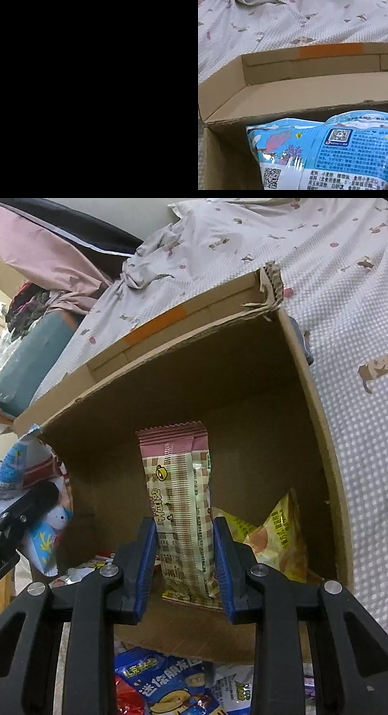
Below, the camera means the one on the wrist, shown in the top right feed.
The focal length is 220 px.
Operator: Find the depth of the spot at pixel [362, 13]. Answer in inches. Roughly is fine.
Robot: approx. 25 in
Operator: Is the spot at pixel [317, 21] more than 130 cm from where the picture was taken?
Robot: no
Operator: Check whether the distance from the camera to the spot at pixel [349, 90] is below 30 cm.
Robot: yes
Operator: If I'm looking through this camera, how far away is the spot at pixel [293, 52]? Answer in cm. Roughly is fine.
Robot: approx. 32 cm
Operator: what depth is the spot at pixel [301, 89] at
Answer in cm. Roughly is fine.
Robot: approx. 22 cm
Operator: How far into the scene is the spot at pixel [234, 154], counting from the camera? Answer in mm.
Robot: approx. 194 mm
